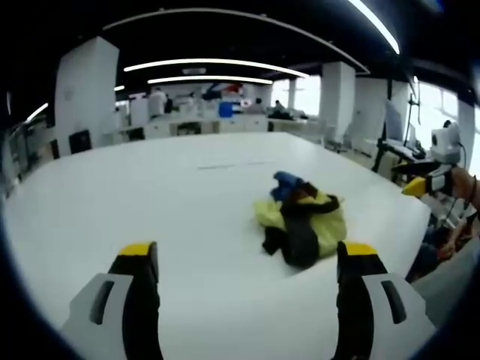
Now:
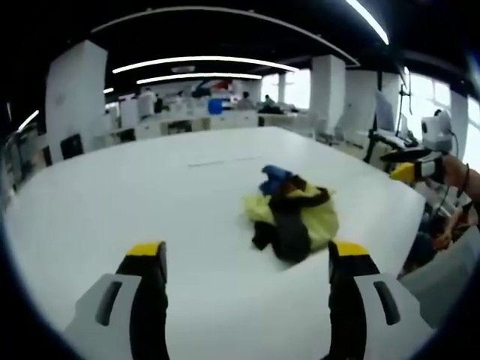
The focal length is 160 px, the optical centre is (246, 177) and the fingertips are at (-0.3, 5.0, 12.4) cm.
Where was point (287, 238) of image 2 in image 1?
[296, 243]
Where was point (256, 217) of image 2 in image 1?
[267, 222]
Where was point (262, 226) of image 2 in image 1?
[272, 232]
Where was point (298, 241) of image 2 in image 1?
[307, 246]
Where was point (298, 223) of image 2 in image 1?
[308, 229]
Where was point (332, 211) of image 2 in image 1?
[341, 219]
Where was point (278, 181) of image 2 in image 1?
[289, 188]
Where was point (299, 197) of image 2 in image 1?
[310, 204]
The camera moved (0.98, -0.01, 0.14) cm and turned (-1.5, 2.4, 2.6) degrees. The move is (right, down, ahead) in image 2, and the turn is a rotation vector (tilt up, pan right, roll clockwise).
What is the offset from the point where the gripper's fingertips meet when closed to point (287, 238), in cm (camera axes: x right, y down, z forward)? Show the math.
Match in image 1: (296, 243)
Lens distortion: small
Without the rotation = (296, 243) rotated by (1.5, -2.4, -2.6) degrees = (291, 235)
Disparity in x = 291 - 287 = 4 px, too small to triangulate
Depth by eye ~ 20.5 cm
Right of the camera ~ 5.7 cm
Down from the camera ~ 8.5 cm
From the fingertips = (right, down, depth) - fingertips = (5.7, 8.5, 20.5) - (-0.3, 5.0, 12.4) = (6.0, 3.5, 8.1) cm
If I closed now, would that point be between the fingertips? no
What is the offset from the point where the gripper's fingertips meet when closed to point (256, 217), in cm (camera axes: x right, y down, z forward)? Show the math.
Match in image 1: (267, 222)
Lens distortion: small
Without the rotation = (267, 222) rotated by (1.5, -2.4, -2.6) degrees = (262, 216)
Disparity in x = 262 - 256 = 6 px, too small to triangulate
Depth by eye ~ 26.5 cm
Right of the camera ~ 1.8 cm
Down from the camera ~ 6.8 cm
From the fingertips = (right, down, depth) - fingertips = (1.8, 6.8, 26.5) - (-0.3, 5.0, 12.4) = (2.1, 1.8, 14.1) cm
If I closed now, would that point be between the fingertips? no
